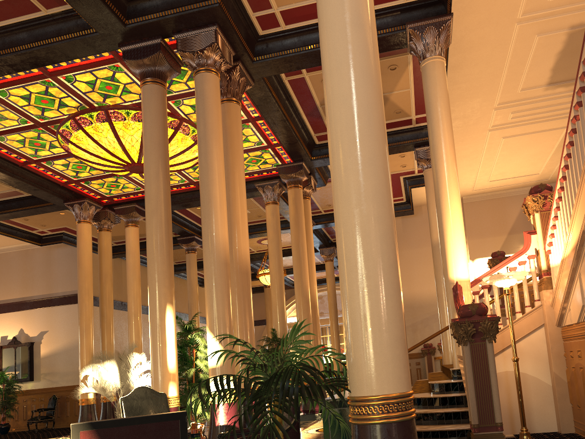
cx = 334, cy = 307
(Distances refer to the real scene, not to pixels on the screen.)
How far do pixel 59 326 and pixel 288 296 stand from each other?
47.2 feet

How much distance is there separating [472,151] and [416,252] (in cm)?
458

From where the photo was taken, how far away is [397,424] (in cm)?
259

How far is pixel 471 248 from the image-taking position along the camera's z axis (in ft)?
53.5

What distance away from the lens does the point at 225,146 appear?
7646 mm

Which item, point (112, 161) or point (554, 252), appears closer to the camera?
point (554, 252)

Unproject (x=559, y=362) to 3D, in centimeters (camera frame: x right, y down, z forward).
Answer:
(294, 70, 638)

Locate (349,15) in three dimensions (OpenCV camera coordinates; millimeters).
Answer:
(82, -1687, 2863)

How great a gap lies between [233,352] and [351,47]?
1.90 metres

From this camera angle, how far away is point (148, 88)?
705cm

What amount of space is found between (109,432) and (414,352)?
46.8 feet

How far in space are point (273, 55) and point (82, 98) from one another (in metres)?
3.62

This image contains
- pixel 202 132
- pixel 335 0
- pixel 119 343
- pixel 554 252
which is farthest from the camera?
pixel 119 343

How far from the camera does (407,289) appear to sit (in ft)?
55.1

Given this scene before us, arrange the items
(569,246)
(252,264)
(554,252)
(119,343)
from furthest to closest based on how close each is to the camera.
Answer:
(252,264), (119,343), (554,252), (569,246)

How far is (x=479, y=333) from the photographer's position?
4.93 m

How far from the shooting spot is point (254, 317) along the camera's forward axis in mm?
29548

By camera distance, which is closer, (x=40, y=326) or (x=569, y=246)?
(x=569, y=246)

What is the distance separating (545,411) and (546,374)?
1.59ft

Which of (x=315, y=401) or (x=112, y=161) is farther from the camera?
(x=112, y=161)

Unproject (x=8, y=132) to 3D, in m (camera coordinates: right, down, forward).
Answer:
(-6.25, -3.36, 9.53)

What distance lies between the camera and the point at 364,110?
280 cm

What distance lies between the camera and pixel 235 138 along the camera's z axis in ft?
25.2
